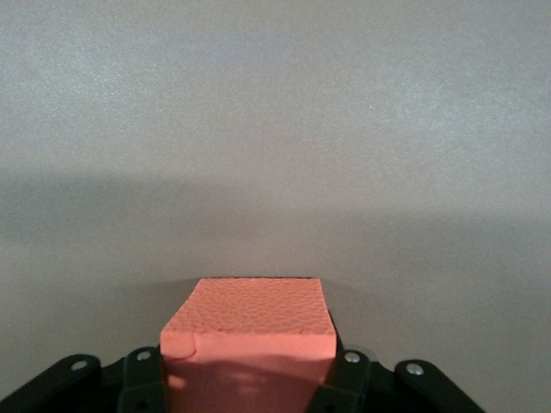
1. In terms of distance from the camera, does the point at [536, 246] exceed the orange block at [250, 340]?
yes
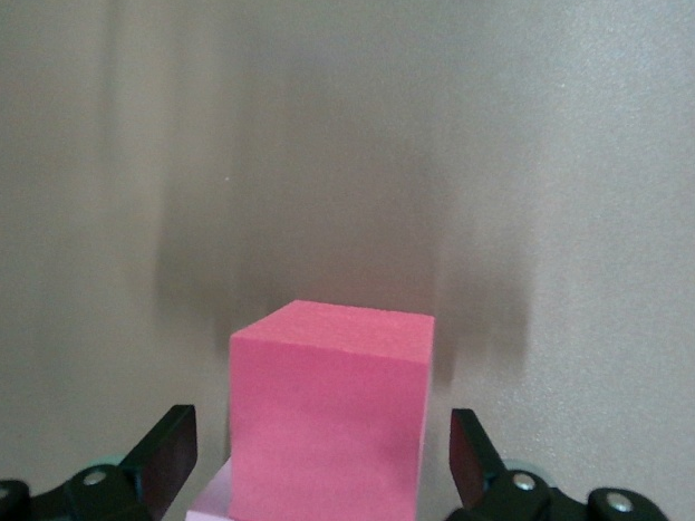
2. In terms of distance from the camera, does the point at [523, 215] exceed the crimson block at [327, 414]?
yes
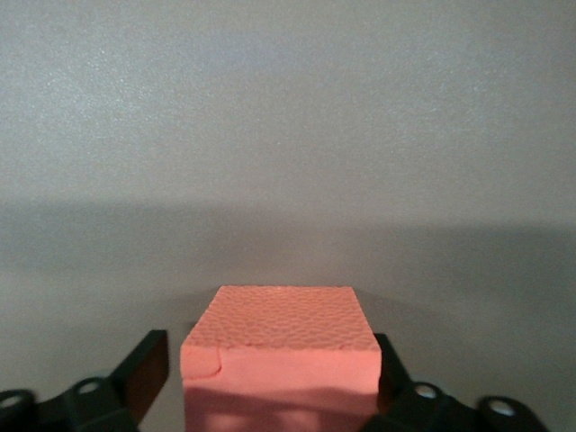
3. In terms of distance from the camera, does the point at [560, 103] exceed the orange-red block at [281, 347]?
yes
